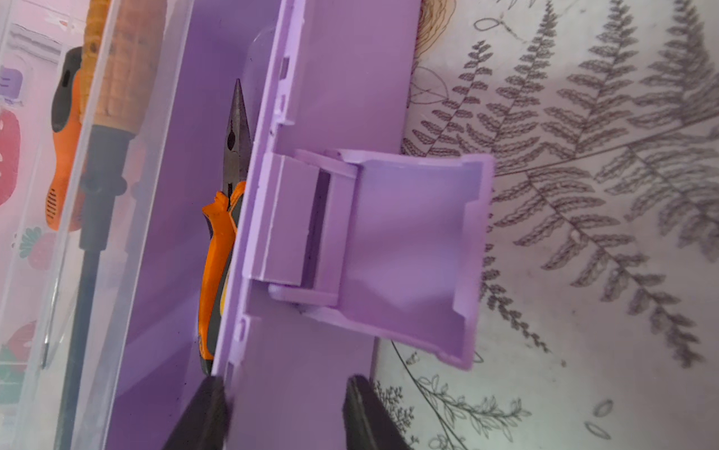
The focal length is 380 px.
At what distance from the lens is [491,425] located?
5.07 inches

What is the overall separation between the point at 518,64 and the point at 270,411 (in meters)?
0.130

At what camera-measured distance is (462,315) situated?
10.0cm

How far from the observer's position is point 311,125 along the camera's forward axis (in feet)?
0.373

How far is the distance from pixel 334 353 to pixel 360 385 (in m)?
0.037

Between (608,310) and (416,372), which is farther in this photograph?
(416,372)

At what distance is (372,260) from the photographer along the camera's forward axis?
11.4cm

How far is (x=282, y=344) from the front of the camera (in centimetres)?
10.8

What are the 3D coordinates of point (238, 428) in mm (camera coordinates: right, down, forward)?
(-30, 47, 94)

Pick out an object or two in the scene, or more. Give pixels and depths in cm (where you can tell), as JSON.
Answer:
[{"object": "brown-handled screwdriver", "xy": [114, 89]}, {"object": "hanging latch", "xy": [411, 252], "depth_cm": 11.0}]

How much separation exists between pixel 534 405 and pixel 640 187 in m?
0.062

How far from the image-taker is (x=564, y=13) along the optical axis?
0.131 metres

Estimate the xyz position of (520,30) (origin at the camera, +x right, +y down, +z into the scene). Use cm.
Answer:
(5.4, -6.4, 13.9)

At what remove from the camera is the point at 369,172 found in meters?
0.118

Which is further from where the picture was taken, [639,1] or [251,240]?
[639,1]

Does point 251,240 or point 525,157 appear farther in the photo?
point 525,157

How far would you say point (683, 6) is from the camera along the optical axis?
113 mm

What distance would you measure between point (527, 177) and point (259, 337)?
9.5 centimetres
